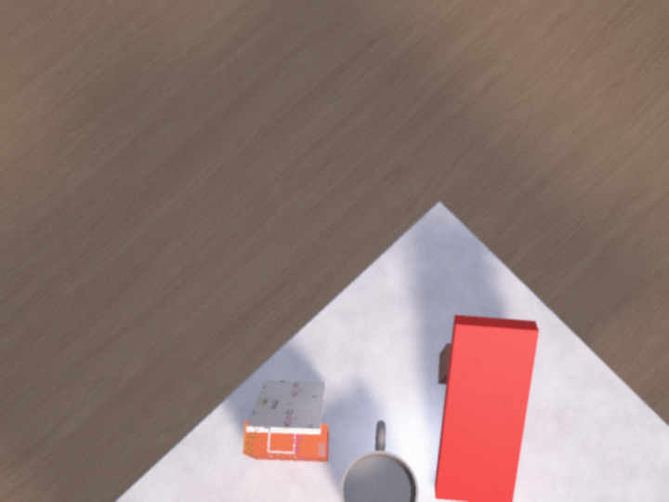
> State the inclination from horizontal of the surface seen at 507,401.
35°
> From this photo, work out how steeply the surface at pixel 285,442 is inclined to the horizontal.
0°
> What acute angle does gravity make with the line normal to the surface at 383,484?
0°
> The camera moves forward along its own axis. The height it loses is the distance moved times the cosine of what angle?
15°
